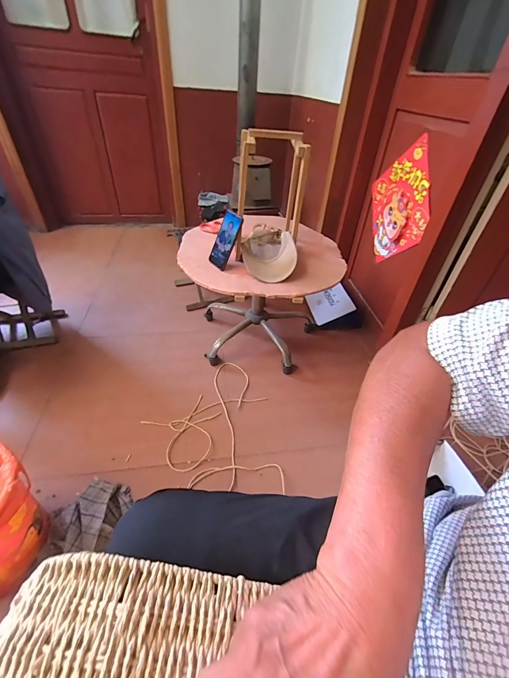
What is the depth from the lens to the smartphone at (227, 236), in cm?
90.0
